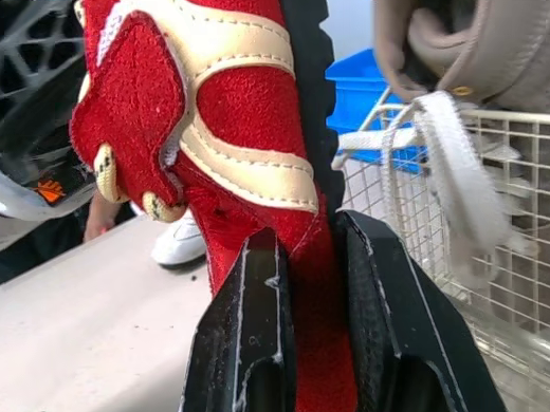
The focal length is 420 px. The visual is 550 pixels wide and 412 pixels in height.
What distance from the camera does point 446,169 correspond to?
164 mm

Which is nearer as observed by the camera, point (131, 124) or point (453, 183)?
point (131, 124)

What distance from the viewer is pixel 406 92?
0.648 feet

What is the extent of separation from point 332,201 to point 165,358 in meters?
0.323

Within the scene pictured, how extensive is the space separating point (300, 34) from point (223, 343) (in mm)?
68

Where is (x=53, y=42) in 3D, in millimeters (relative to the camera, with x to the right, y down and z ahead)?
(-67, -49, 121)

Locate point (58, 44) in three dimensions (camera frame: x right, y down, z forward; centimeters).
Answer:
(-6.5, -4.8, 12.1)

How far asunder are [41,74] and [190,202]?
6.5 centimetres

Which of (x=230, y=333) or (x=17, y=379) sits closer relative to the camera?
(x=230, y=333)

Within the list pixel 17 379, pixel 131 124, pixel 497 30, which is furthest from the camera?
pixel 17 379

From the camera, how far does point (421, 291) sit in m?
0.068

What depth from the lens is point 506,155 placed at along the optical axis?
18.4 cm

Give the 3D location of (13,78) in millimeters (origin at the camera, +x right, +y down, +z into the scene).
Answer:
(-80, -39, 124)

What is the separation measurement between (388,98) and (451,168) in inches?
3.29

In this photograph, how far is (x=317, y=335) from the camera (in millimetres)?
86

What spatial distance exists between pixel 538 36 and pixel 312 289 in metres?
0.135

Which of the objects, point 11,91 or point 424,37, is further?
point 424,37

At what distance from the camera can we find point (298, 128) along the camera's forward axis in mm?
89

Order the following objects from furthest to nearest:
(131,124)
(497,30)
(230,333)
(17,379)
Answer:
1. (17,379)
2. (497,30)
3. (131,124)
4. (230,333)

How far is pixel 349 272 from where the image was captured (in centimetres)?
8.5

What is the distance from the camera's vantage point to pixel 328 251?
0.289 feet

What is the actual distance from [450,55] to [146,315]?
37.9cm

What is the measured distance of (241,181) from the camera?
0.281 feet
